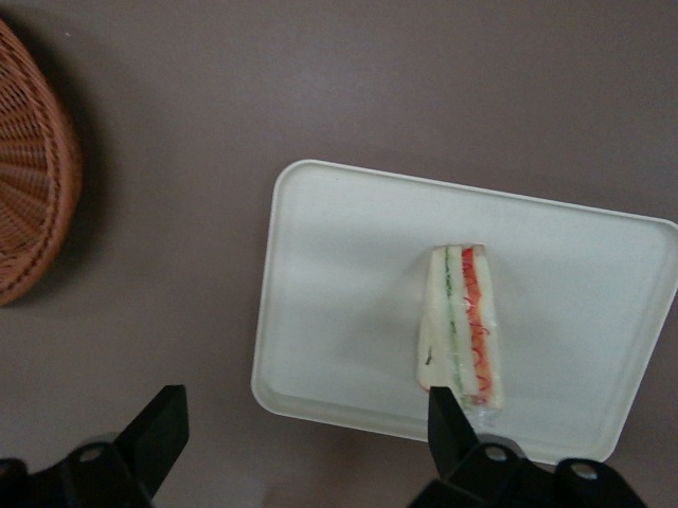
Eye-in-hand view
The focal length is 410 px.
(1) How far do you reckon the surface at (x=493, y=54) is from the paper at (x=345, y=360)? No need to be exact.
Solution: I'd need a view that shows the paper, and this one doesn't.
(2) Camera-to-sandwich at (x=463, y=323) range? No need to be exact.
Solution: about 34 centimetres
(3) Find the reddish-brown basket. Give the pixel, then the depth in cm.
Solution: (x=27, y=180), 39 centimetres
(4) If I'm looking through this camera, how far away is the tray at (x=340, y=285)? No need to be exact.
Solution: about 40 centimetres
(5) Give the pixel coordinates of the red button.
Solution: No red button in view, so I can't say.
